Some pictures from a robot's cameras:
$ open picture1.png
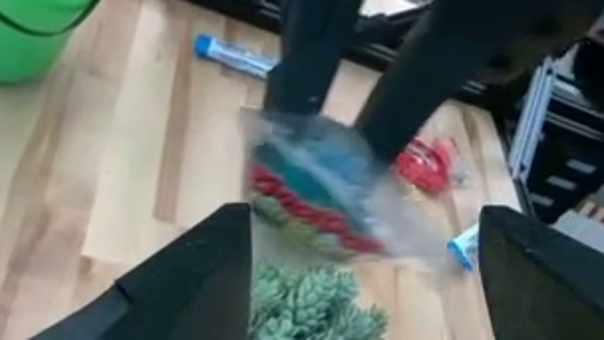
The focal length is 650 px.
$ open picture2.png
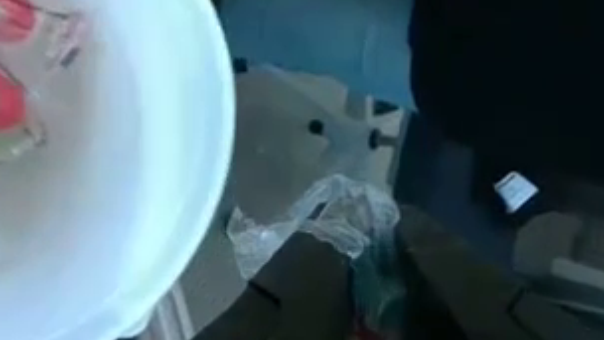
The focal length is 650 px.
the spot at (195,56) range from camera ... 225 mm
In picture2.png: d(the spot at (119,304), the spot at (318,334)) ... 168 mm
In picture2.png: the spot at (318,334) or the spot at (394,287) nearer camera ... The spot at (318,334)
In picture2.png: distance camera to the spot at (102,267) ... 231 mm
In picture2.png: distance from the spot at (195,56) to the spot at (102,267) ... 81 mm
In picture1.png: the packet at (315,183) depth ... 127 mm
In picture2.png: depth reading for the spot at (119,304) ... 218 mm
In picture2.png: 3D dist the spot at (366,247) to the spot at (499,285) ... 25 mm
